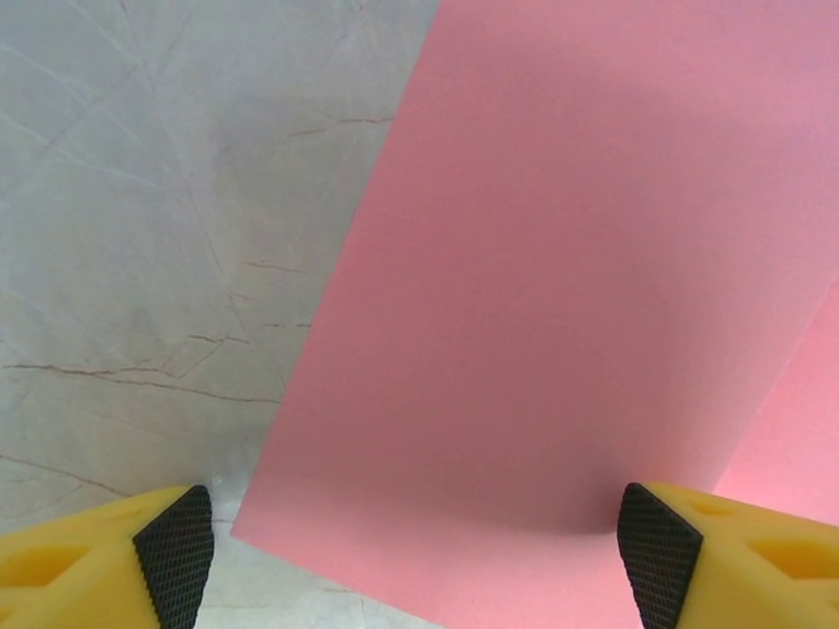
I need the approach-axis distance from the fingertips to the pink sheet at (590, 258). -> The pink sheet at (590, 258): 1.9 cm.
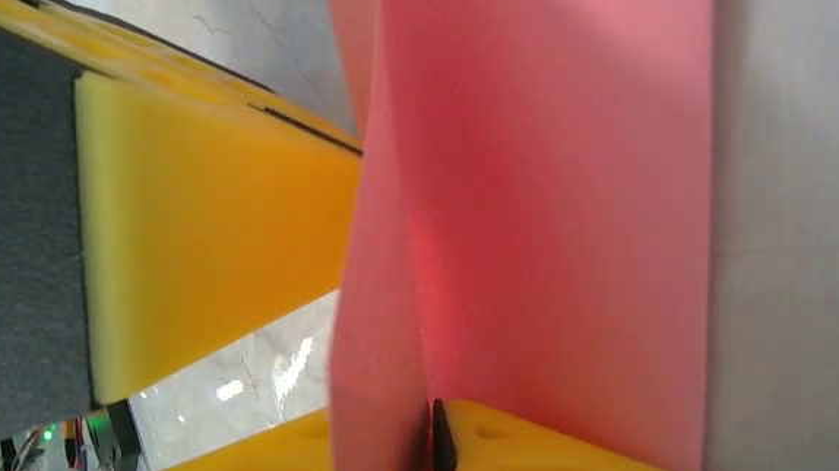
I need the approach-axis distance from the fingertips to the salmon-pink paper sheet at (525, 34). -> The salmon-pink paper sheet at (525, 34): 1.5 cm.
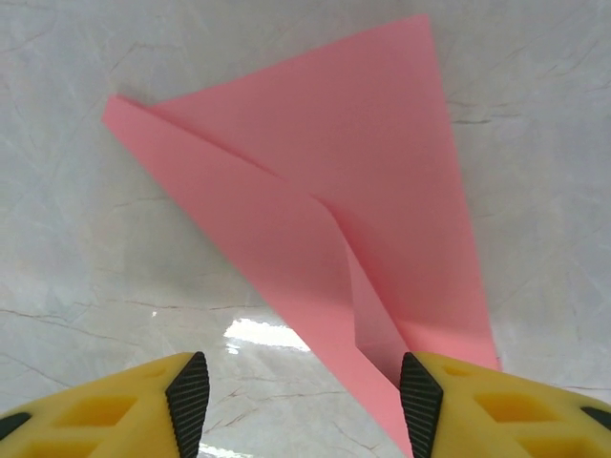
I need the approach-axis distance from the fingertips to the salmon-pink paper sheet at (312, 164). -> The salmon-pink paper sheet at (312, 164): 3.3 cm.
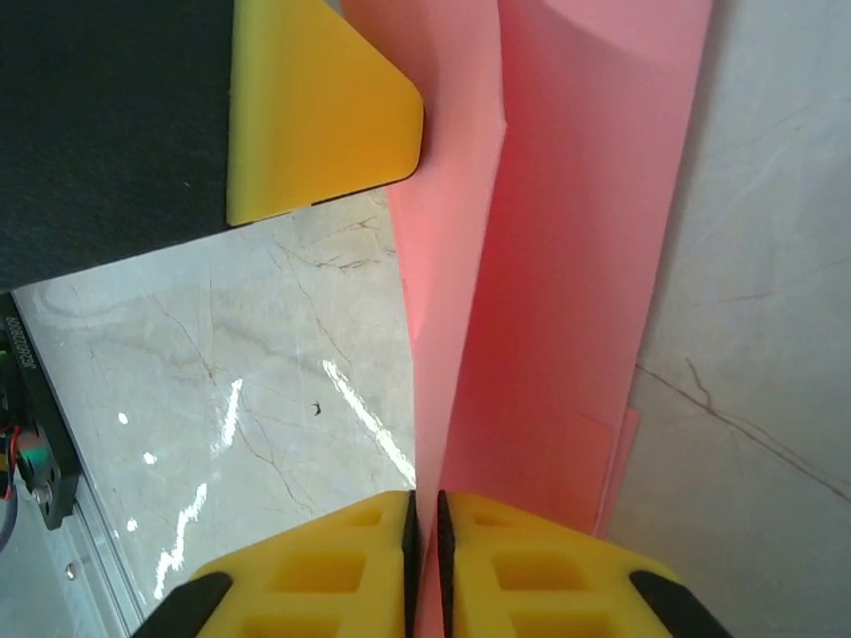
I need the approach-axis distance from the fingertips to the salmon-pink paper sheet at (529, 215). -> The salmon-pink paper sheet at (529, 215): 1.7 cm.
